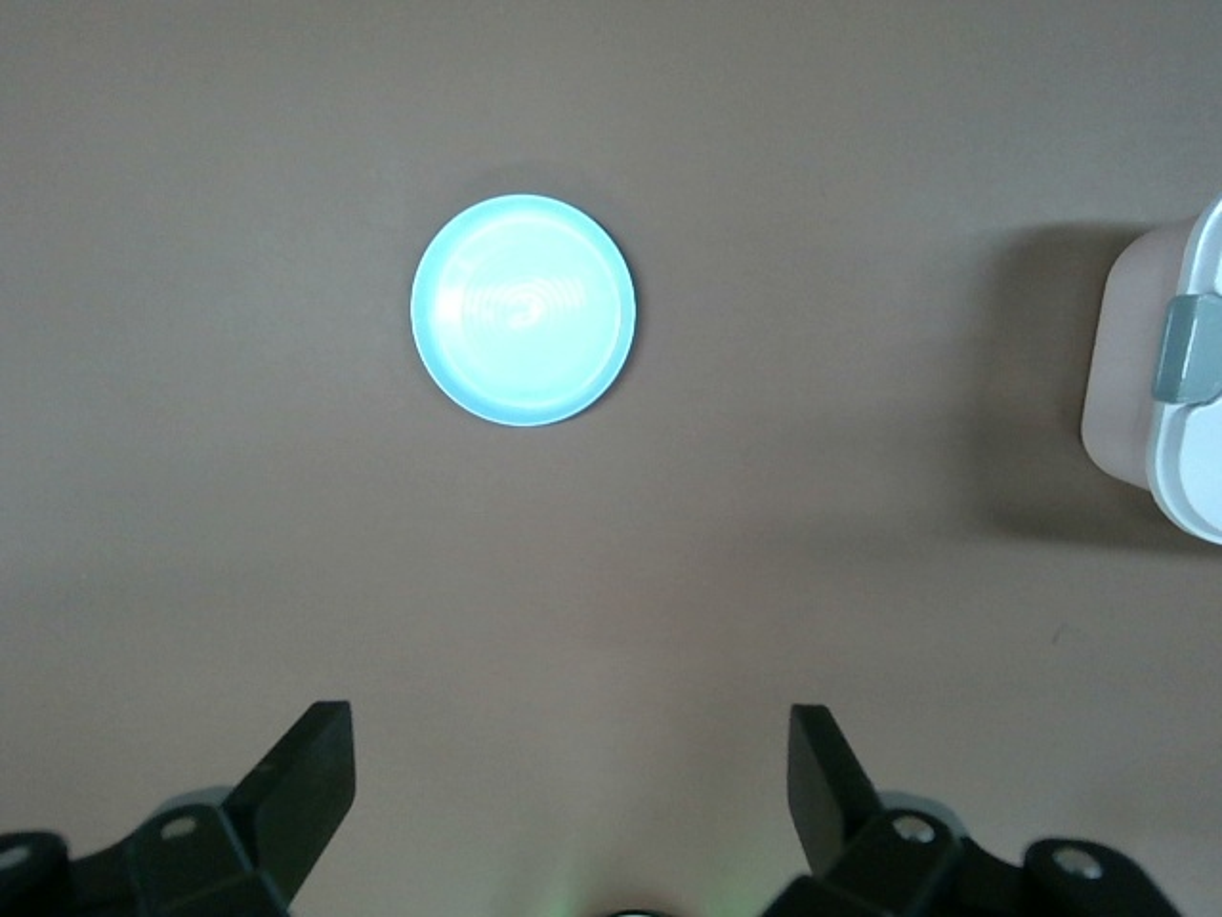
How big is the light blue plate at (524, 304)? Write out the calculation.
Physical size ≈ 18.5 cm
Opposite edges: (523, 195), (523, 425)
Size in pixels = 425 − 195 = 230 px
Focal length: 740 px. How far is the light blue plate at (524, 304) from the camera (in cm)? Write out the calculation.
Depth = focal length × physical size ÷ size in pixels = 740 × 18.5 ÷ 230 = 59.5 cm
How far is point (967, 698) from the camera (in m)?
0.65
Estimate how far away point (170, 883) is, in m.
0.09
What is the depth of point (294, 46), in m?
0.60
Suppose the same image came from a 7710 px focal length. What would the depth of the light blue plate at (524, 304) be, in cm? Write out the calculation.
Depth = focal length × physical size ÷ size in pixels = 7710 × 18.5 ÷ 230 = 620.2 cm
